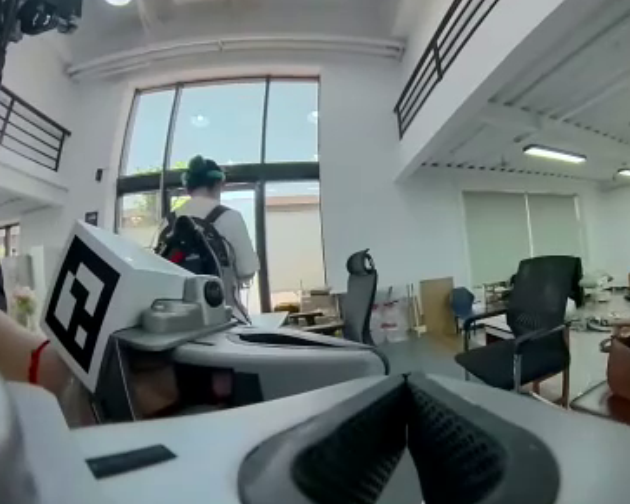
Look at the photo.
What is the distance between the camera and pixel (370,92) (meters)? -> 4.07
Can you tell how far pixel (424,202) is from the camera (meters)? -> 3.93
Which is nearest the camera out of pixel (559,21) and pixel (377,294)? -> pixel (559,21)
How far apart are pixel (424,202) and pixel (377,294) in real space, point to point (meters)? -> 1.74
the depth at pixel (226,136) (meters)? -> 4.37
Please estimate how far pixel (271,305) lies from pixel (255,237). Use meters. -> 1.06
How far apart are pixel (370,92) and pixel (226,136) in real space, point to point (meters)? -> 2.54
